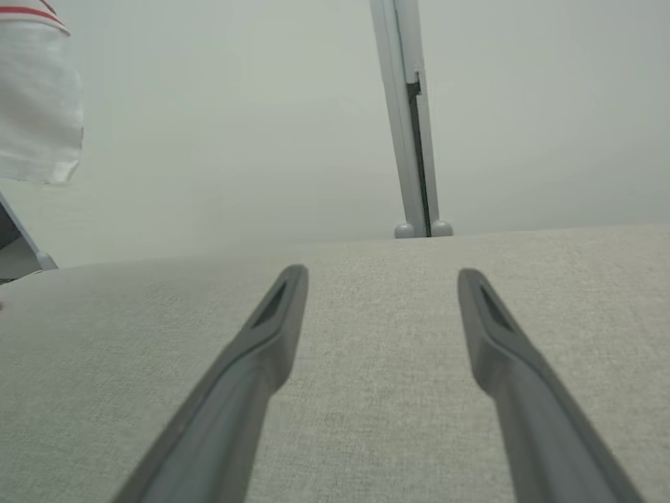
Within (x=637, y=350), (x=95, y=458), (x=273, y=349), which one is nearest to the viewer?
(x=273, y=349)

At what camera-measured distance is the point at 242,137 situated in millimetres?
716

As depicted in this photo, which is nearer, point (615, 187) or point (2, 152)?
point (2, 152)

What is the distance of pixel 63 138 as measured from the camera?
293 mm

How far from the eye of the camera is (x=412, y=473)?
183mm

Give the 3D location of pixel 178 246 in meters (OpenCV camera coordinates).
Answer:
(-0.348, -0.011, 0.906)

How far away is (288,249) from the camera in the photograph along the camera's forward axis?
1.532ft

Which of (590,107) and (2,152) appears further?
(590,107)

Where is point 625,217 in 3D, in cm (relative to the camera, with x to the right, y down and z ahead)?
(47.7, -5.7, 56.3)

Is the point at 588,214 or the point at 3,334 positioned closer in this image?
the point at 3,334

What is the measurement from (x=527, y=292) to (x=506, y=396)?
0.23m

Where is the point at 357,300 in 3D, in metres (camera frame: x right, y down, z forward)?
(0.019, 0.041, 0.321)

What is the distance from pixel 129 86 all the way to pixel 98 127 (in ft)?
0.42

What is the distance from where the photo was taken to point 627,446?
0.16 m

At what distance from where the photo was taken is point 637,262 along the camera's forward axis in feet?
0.92

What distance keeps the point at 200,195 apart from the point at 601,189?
74.2 cm

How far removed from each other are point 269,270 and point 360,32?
0.39 meters

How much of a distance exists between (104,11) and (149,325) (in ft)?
1.97

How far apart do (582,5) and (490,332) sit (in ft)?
1.92

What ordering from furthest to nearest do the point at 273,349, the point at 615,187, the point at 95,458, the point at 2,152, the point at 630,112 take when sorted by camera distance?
the point at 615,187
the point at 630,112
the point at 2,152
the point at 95,458
the point at 273,349

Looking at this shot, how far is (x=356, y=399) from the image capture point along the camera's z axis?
229 millimetres

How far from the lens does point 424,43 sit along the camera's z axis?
0.55 m

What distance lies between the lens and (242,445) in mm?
67
